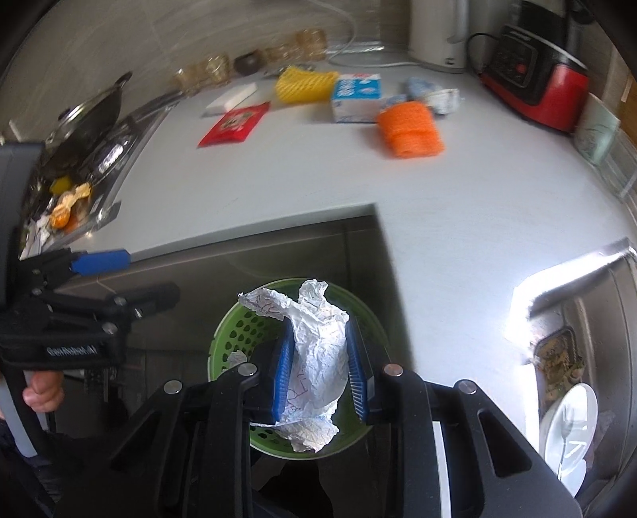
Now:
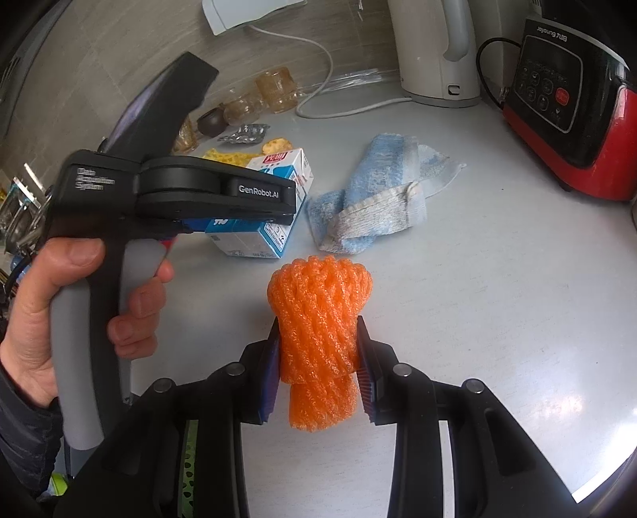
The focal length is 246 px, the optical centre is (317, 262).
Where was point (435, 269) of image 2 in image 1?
[464, 133]
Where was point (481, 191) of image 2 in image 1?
[475, 110]
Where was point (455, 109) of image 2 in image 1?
[449, 74]
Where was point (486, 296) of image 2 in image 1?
[492, 146]
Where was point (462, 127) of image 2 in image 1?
[456, 83]
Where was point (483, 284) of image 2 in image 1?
[489, 142]
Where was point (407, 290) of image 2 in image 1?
[455, 138]
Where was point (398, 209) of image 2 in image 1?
[447, 99]
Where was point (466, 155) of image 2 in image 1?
[462, 95]
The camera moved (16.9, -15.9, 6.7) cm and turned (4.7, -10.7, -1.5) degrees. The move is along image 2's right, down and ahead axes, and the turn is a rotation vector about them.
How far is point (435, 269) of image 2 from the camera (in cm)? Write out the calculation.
Match in image 1: (464, 133)
Lens distortion: too large to triangulate
Depth by eye ≈ 16.8 cm
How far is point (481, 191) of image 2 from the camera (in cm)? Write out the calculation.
Match in image 1: (475, 110)
Lens distortion: too large to triangulate
Depth by eye ≈ 19.2 cm
